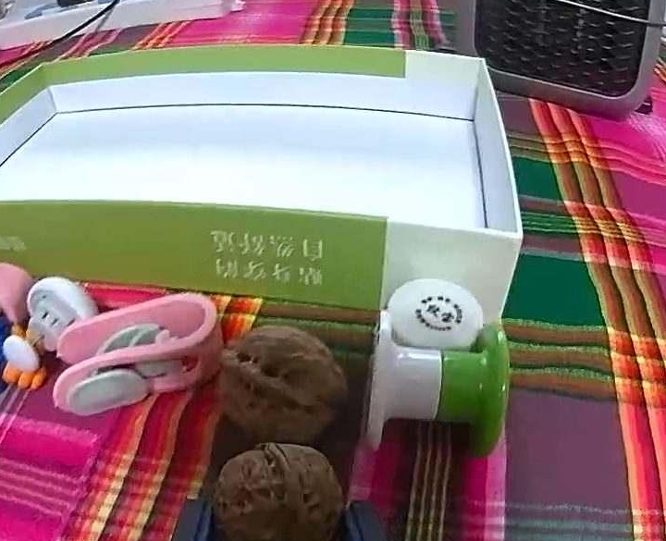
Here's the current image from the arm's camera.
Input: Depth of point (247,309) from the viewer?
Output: Point (247,309) has a depth from the camera of 17.4 cm.
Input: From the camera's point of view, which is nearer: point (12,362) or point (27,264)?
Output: Comparing how far point (12,362) and point (27,264) are from the camera, the nearer is point (12,362).
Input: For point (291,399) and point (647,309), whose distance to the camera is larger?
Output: Given point (291,399) and point (647,309), the farther one from the lens is point (647,309).
